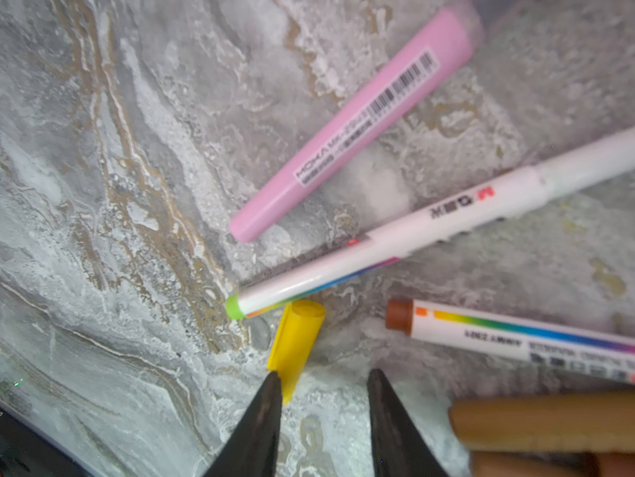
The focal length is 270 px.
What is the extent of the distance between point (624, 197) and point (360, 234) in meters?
0.065

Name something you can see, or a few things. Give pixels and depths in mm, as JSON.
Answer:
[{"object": "blurred brown cap", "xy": [559, 421], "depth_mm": 73}]

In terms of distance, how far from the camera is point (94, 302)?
136mm

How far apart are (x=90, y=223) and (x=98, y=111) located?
46mm

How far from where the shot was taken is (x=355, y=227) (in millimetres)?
85

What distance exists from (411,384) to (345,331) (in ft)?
0.093

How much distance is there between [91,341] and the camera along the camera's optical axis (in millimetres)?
146

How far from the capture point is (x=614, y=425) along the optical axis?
6.8cm

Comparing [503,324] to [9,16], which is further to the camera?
[9,16]

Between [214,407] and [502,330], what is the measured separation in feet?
0.416

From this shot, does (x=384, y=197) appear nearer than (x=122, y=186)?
Yes

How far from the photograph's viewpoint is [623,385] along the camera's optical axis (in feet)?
0.240

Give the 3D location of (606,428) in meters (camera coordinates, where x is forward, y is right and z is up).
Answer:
(0.069, 0.076, -0.047)

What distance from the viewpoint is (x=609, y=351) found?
0.066m

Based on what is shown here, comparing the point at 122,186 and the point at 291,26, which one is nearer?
the point at 291,26

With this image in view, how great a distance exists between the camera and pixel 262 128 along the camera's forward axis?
0.086m

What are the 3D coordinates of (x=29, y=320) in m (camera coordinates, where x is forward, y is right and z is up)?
(0.158, -0.165, -0.044)

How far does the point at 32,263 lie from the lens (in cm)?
14.2
